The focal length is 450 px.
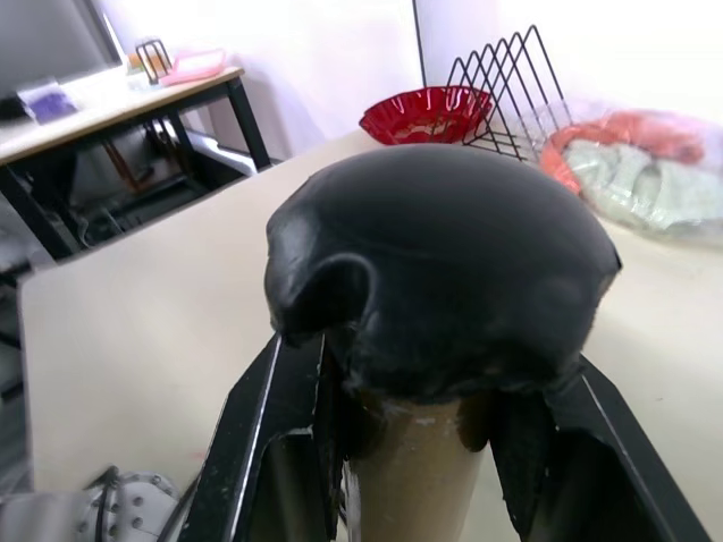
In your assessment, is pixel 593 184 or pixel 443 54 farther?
pixel 443 54

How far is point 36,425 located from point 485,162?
0.522 meters

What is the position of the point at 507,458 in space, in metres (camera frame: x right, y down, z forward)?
(0.024, 0.031, 0.072)

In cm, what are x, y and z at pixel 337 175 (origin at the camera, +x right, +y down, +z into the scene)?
(-0.3, -1.4, 6.5)

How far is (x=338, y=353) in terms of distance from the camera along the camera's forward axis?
6.6cm

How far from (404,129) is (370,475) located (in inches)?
29.68

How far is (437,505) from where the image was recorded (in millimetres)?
79

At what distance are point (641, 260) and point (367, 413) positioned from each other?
47.9 cm

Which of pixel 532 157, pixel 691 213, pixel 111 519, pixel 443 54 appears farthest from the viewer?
pixel 443 54

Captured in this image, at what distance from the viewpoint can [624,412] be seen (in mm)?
65

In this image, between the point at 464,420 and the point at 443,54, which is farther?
the point at 443,54

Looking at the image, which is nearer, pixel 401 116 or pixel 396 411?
pixel 396 411

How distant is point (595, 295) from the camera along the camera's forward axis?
0.199 feet

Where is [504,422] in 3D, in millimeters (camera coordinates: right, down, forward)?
(23, 25, 73)

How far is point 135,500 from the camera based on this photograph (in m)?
0.257

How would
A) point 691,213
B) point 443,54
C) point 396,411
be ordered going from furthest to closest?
point 443,54 → point 691,213 → point 396,411

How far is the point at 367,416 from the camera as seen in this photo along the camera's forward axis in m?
0.069

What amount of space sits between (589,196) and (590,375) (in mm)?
486

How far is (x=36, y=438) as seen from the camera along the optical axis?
417 millimetres

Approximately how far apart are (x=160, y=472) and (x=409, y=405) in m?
0.375

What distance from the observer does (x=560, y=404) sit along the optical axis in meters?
0.064

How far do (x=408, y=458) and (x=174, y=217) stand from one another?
77.2 cm

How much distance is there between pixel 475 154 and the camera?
0.069 metres
